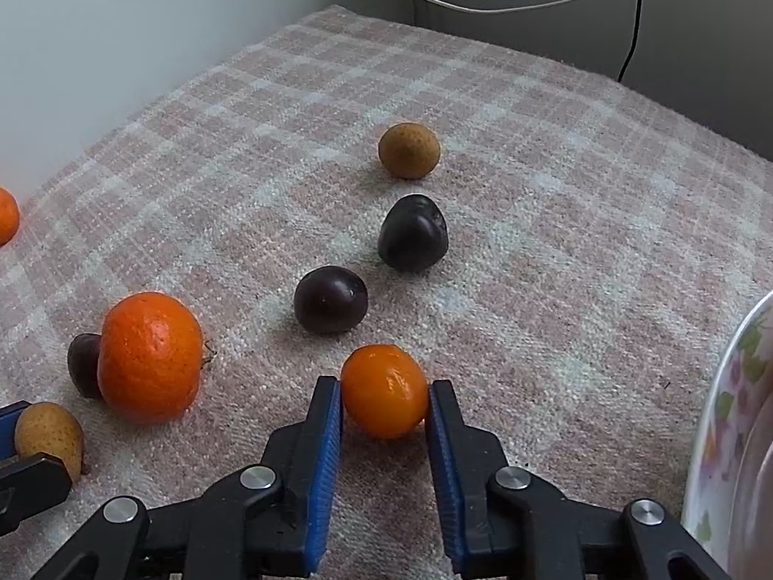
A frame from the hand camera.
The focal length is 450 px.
Side to side, the width of the small mandarin is about 2.3 centimetres.
The camera sees the small mandarin at a depth of 11.0 centimetres.
Measured from the camera, the plate is 9.0 centimetres away.
